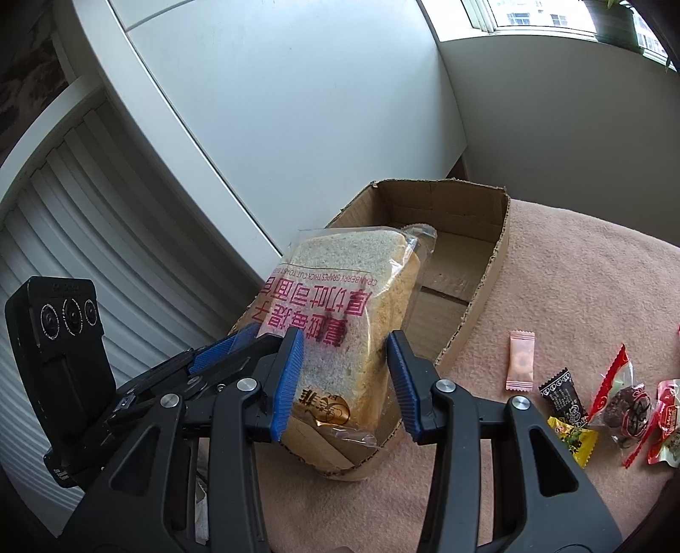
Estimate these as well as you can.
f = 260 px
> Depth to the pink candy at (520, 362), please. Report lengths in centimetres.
15.0 centimetres, roughly.
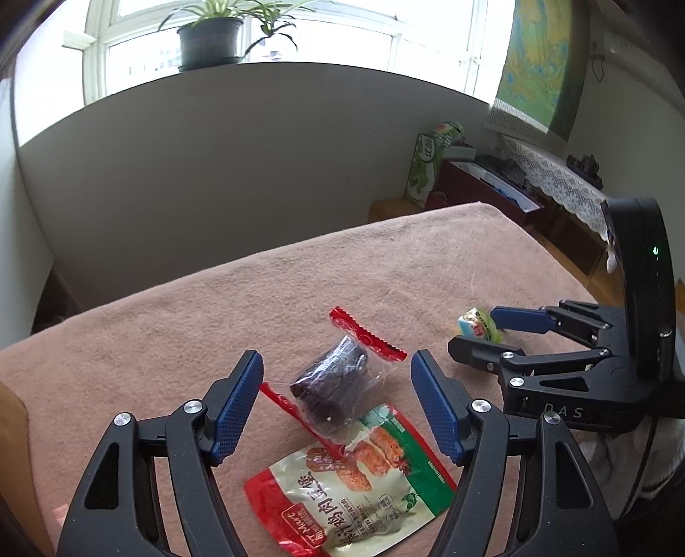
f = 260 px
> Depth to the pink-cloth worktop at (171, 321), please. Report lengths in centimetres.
16.6 centimetres, roughly.
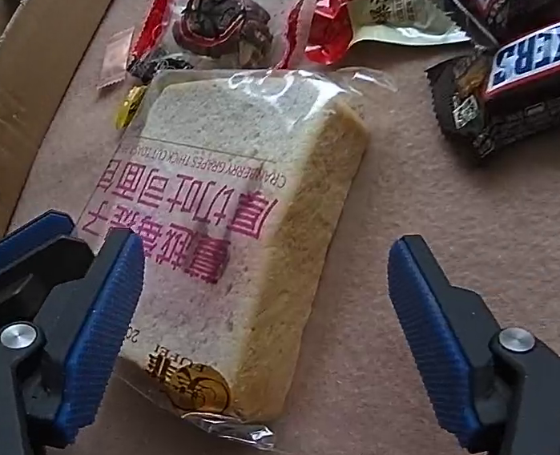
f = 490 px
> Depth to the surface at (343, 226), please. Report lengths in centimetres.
15.7 centimetres, roughly.
